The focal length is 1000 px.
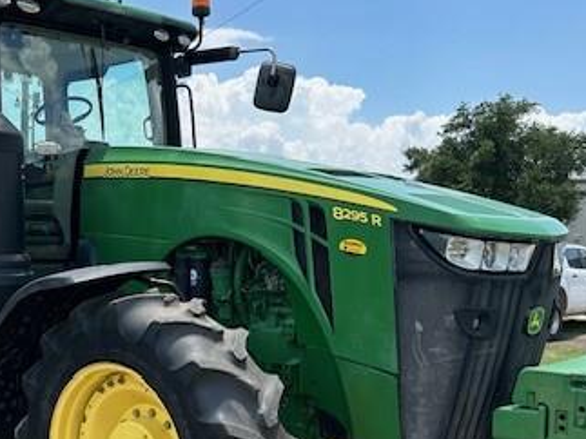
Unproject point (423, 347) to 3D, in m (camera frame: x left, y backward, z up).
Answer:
(-0.48, -3.78, -0.48)

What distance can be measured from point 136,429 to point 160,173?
1.24 metres

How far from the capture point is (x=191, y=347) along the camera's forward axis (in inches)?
138

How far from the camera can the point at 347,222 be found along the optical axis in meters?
3.88

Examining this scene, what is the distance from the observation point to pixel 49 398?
387cm

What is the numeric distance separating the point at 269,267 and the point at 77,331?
878mm

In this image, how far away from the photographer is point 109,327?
3706mm

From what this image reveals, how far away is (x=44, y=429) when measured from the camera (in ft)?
12.7

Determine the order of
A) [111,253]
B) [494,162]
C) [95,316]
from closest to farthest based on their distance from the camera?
1. [95,316]
2. [111,253]
3. [494,162]

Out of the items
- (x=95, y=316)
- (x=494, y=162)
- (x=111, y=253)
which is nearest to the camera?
(x=95, y=316)

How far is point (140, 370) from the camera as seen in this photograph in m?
3.59

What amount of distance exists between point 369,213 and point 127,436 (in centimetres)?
124

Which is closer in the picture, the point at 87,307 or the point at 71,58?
the point at 87,307

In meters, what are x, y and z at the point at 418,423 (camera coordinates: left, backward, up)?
(-0.47, -3.77, -0.76)

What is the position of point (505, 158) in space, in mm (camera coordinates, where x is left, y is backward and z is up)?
(-8509, -42000, 2400)

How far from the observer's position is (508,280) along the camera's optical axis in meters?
3.99

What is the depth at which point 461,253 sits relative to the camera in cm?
381

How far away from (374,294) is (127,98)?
7.05 feet

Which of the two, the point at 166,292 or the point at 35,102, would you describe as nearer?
the point at 166,292

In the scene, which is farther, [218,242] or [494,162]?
[494,162]

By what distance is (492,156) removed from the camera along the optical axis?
41.4 m

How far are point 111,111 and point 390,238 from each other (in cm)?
205

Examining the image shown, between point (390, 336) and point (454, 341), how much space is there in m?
0.25
